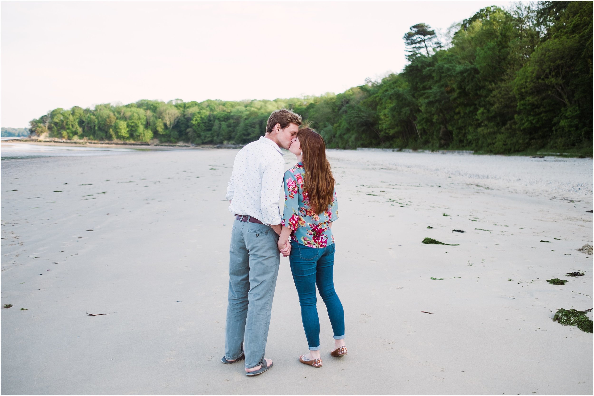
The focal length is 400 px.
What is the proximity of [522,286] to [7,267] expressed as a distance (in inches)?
211

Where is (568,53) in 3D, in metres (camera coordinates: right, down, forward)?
(15.07, -8.01, 22.38)

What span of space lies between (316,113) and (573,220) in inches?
2885

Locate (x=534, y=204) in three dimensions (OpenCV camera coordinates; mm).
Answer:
(5285, 138, 8969)

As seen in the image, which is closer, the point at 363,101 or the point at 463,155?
the point at 463,155

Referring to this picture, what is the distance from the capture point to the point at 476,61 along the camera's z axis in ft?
106

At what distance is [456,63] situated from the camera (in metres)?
35.8

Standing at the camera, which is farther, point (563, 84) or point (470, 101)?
point (470, 101)

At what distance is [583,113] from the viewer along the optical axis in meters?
23.2

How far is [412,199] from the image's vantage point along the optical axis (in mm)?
8898

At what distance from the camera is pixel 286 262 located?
15.5ft

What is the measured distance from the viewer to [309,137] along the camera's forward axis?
2.40m

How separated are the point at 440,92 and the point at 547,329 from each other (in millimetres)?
37673

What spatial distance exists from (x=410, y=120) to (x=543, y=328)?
46804 millimetres

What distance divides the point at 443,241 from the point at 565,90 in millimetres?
24029

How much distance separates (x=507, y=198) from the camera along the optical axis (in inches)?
384

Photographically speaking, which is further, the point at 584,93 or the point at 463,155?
the point at 463,155

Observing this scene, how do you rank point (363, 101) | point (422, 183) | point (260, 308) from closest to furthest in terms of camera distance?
point (260, 308) < point (422, 183) < point (363, 101)

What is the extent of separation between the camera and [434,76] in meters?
38.4

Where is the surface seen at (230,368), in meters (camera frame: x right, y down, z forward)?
(-0.41, 1.07, 2.52)

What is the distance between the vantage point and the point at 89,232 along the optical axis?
6039 millimetres

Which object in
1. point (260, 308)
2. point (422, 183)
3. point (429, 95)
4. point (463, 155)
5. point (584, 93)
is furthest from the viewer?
point (429, 95)

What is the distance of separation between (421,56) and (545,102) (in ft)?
65.7
